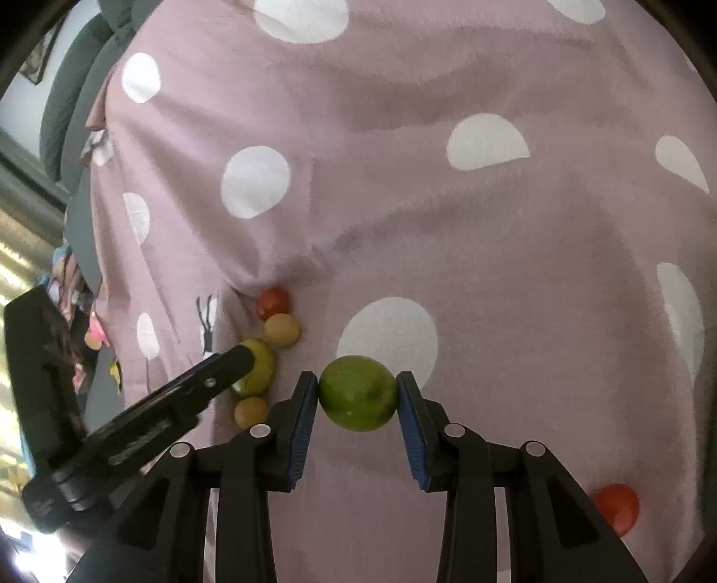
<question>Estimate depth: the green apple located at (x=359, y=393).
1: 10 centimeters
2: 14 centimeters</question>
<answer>1</answer>
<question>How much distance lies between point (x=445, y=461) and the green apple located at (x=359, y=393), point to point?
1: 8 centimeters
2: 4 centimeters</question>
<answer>2</answer>
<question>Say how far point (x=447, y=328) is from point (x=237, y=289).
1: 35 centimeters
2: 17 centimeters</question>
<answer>2</answer>
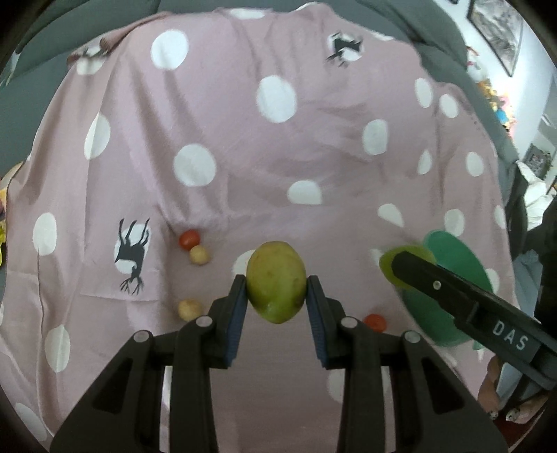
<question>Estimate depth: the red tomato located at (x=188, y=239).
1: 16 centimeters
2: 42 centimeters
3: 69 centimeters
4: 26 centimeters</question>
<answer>4</answer>
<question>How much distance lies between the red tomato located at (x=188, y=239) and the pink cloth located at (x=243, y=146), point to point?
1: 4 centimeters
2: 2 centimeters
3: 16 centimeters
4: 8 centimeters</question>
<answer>3</answer>
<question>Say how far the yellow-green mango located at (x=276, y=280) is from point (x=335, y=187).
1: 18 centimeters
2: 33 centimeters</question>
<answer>2</answer>
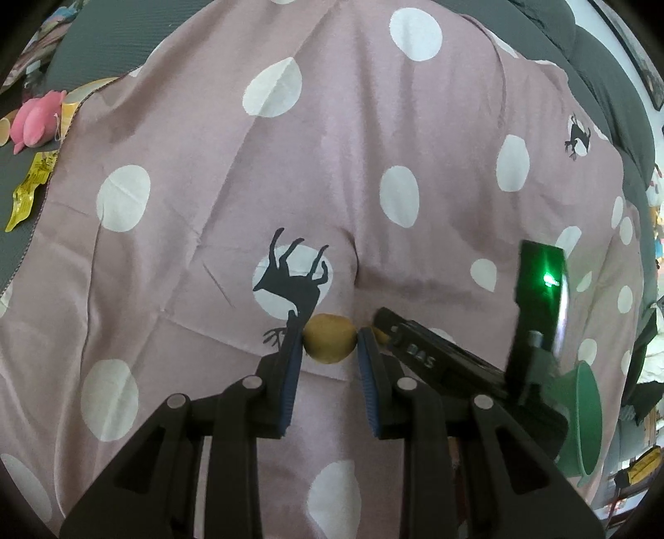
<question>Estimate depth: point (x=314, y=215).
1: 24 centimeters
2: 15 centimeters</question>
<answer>1</answer>
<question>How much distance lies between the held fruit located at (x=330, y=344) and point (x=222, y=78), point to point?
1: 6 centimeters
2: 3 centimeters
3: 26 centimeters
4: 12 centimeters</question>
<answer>3</answer>
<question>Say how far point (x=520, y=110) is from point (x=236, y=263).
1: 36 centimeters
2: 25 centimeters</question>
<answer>1</answer>
